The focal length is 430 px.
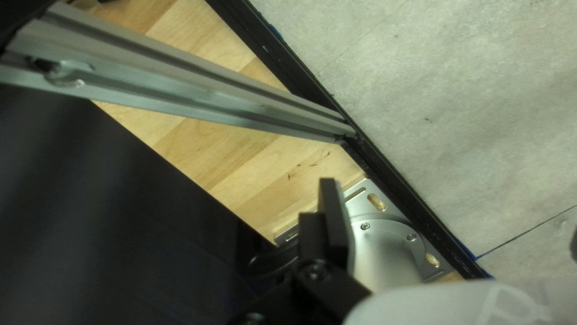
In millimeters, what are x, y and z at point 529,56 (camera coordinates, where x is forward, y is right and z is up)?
(372, 202, 89)

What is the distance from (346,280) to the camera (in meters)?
0.103

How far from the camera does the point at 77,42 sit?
0.131 meters

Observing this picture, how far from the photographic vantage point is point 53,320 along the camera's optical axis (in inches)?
14.43

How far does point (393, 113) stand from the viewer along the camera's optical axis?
0.396m

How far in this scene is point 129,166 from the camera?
0.454 meters

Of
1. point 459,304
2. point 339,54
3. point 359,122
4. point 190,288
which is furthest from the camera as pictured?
point 190,288

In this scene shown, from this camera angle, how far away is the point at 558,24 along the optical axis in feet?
1.175

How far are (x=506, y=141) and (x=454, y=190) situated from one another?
2.73 inches

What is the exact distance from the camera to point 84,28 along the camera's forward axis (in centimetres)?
13.8

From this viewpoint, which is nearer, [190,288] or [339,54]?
[339,54]

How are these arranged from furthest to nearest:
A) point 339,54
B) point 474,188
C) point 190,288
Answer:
1. point 190,288
2. point 474,188
3. point 339,54

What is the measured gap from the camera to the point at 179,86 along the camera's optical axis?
0.546 ft

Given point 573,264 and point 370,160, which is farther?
point 573,264

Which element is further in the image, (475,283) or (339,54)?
(339,54)

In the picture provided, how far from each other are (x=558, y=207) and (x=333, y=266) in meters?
0.461

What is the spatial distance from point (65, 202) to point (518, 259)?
0.506m

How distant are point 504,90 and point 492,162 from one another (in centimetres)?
7.9

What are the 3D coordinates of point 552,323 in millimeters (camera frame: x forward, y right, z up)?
(73, 45, -27)

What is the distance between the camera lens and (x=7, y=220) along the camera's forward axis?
1.216ft

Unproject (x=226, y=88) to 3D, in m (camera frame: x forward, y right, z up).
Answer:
(0.194, -0.028, 0.033)

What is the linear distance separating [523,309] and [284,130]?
21.7 cm

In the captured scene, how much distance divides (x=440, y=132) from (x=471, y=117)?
30 mm
